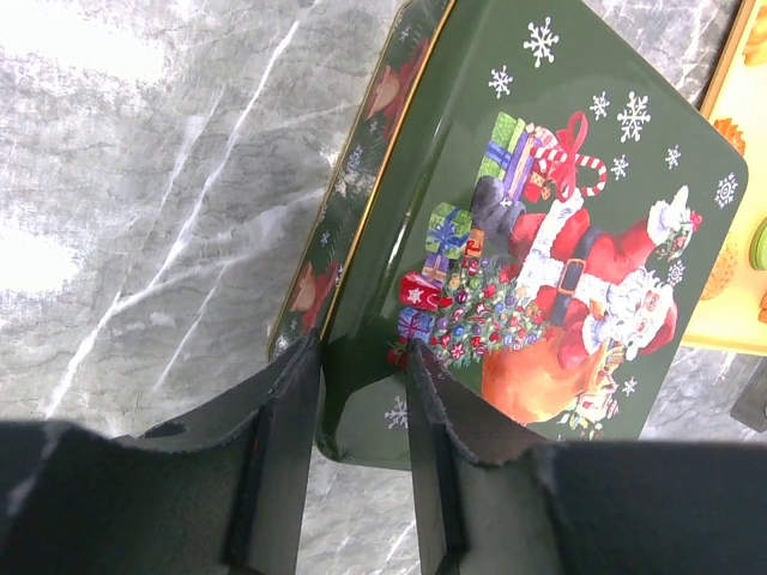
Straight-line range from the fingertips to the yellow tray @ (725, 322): 13.2 inches.
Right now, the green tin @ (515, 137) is 3.2 inches from the gripper tips.
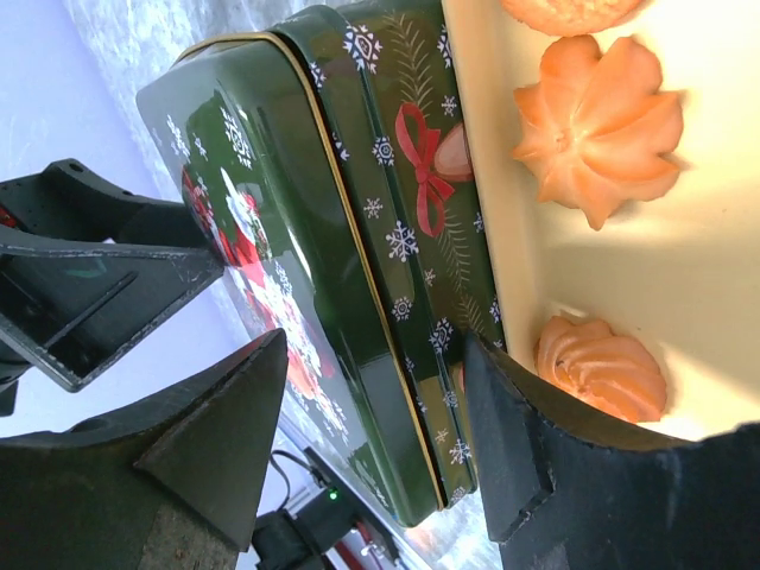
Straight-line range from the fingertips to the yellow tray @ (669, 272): 3.3 inches.
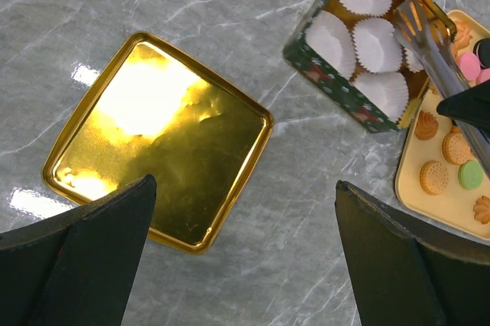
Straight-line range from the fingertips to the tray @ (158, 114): 8.1 inches.
